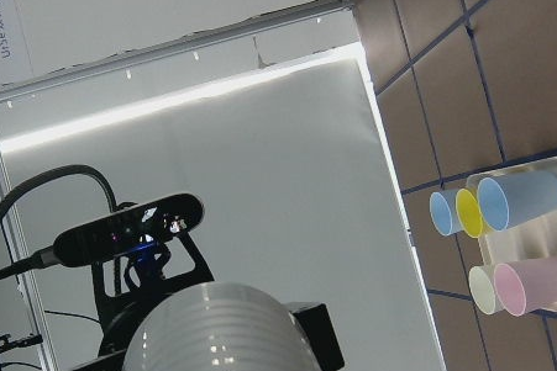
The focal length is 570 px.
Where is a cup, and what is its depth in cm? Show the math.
Position in the image: (530, 285)
Opposite edges: (528, 260), (546, 305)
Apparent size = √((546 - 528)² + (305 - 260)²) = 48 px
Actual size ≈ 6.4 cm
Distance = focal length · actual size / apparent size = 570 · 6.4 / 48 = 76.0 cm
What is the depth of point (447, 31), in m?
0.952
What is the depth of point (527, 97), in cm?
78.6
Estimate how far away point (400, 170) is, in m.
1.330
